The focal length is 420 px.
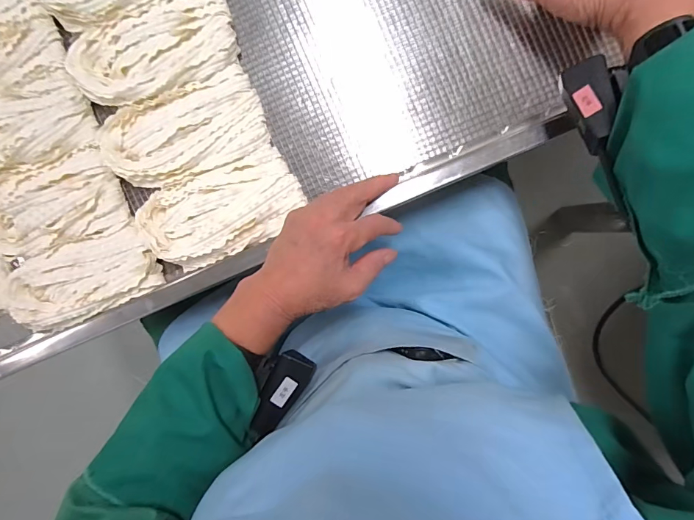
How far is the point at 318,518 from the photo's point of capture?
19.6 centimetres

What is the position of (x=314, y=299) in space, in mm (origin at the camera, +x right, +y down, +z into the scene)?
(-28, 33, 351)

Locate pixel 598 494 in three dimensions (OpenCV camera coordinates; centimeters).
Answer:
(10.8, 10.1, 18.8)

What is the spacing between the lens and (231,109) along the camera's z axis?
391 mm

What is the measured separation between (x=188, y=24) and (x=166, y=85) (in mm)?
59

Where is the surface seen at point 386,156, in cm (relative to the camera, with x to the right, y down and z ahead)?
(3.8, -10.2, 41.7)

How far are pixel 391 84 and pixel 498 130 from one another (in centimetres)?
11.2

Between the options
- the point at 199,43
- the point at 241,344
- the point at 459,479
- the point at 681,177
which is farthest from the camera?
the point at 199,43

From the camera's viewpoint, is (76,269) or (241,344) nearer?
(241,344)

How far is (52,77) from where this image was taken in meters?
0.392

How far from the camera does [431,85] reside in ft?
1.360

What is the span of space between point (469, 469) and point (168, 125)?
37.2cm

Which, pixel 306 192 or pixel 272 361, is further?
pixel 306 192

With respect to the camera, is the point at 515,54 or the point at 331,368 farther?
the point at 515,54

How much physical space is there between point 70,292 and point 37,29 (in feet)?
0.844

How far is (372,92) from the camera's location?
0.418m

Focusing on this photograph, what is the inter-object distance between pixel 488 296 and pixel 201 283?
28.3cm

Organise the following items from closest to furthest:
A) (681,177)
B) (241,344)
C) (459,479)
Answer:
(459,479), (681,177), (241,344)

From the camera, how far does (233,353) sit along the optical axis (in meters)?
0.322

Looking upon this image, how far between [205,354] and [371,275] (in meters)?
0.154

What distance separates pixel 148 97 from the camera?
1.278ft

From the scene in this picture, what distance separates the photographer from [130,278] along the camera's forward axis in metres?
0.397

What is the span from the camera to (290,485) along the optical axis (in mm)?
229
